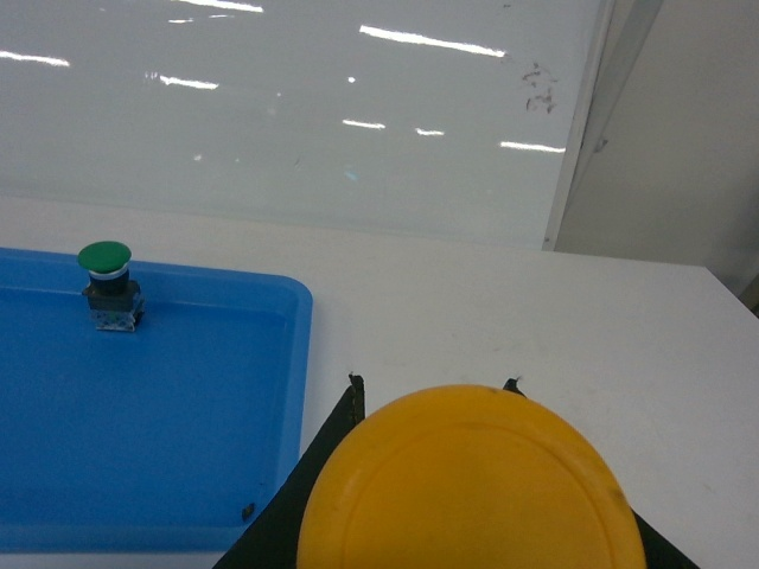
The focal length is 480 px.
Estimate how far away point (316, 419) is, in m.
0.39
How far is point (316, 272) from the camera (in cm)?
54.3
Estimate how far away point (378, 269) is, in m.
0.57
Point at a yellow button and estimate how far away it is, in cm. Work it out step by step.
Pixel: (469, 486)
Edges: (319, 477), (614, 477)
Size in pixels = 614 - 319 = 295 px
Real size: about 4.1 cm
Depth = focal length * real size / size in pixels = 480 * 4.1 / 295 = 6.7 cm
